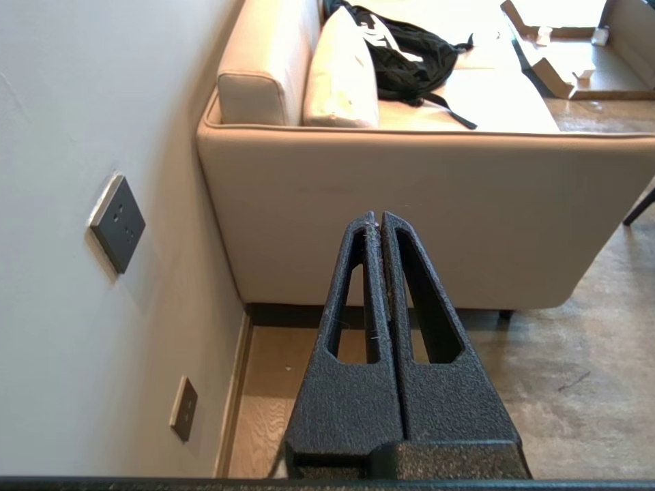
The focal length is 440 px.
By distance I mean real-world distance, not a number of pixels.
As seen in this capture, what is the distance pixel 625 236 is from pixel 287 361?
1.225m

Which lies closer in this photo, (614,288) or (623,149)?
(623,149)

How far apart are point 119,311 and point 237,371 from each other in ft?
2.150

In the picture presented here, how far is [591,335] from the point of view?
125.2 cm

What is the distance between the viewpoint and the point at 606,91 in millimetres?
2037

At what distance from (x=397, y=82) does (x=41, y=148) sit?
1.065 m

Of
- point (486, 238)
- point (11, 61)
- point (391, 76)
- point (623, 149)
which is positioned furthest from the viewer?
point (391, 76)

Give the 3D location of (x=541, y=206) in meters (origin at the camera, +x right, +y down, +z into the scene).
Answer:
(0.425, -0.077, 0.869)

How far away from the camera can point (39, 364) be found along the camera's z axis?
1.307 feet

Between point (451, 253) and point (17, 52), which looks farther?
point (451, 253)

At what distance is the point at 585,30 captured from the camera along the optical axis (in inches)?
95.10

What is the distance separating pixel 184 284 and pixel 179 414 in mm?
218

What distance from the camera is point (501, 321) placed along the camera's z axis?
1288 millimetres

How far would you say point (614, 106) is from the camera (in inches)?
79.51

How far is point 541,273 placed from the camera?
103.2 centimetres

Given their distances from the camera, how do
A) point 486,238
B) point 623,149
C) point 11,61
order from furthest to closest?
point 486,238 > point 623,149 > point 11,61

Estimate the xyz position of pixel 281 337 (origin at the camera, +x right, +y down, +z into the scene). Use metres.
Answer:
(-0.130, 0.263, 1.272)

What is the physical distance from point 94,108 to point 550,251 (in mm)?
907

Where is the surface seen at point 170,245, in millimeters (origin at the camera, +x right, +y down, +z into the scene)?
(-242, 1, 695)

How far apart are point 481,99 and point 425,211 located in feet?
2.064

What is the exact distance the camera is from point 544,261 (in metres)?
0.996

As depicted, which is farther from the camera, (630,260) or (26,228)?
(630,260)

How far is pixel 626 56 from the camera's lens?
2.254 meters
